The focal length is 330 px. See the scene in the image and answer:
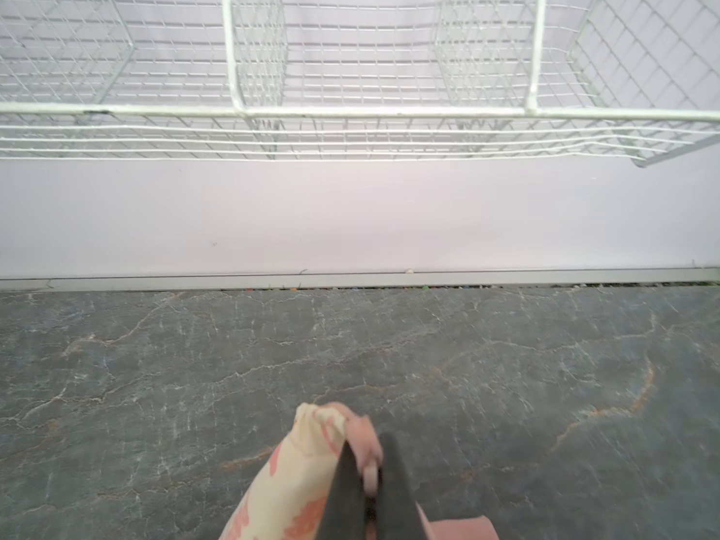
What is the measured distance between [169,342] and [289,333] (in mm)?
143

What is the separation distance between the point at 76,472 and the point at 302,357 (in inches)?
9.23

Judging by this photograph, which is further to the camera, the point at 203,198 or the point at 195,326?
the point at 195,326

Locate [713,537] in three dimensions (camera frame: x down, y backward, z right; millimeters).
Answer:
(226, -293, 319)

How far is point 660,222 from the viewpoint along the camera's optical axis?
1.375 ft

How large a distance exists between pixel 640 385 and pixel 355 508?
45.0cm

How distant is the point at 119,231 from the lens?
0.406 metres

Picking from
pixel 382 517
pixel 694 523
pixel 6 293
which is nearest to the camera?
pixel 382 517

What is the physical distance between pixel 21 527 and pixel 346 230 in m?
0.406

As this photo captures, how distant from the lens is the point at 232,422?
1.133ft

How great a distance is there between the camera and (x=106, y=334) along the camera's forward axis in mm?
401

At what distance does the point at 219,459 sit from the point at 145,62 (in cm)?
33.9

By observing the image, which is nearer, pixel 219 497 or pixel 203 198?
pixel 219 497

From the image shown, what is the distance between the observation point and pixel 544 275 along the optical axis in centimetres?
46.1

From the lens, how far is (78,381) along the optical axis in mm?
370

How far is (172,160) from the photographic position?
0.329 m

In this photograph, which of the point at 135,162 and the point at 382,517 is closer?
the point at 382,517

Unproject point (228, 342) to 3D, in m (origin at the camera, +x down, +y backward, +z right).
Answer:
(0.081, -0.397, -0.158)

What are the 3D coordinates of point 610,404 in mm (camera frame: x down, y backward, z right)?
(138, -359, 276)

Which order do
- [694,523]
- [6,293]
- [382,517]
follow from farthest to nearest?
[6,293]
[694,523]
[382,517]

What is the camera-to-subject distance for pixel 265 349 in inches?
15.40

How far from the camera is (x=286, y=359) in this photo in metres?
0.385

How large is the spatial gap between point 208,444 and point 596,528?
375 mm
